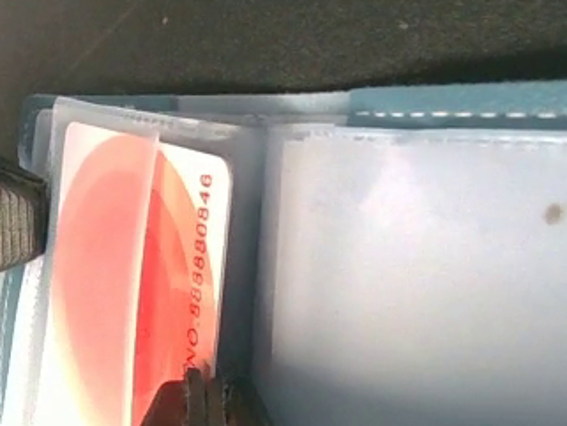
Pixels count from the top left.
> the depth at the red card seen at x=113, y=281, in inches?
I'd estimate 4.4 inches.
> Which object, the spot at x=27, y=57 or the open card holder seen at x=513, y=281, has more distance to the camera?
It's the spot at x=27, y=57.
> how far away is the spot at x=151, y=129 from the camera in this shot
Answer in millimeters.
106 millimeters or so.
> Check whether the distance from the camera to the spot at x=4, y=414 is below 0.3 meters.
yes
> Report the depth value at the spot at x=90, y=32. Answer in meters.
Roughly 0.142 meters from the viewpoint.
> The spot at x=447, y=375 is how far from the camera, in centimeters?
That's 8.5 centimeters.
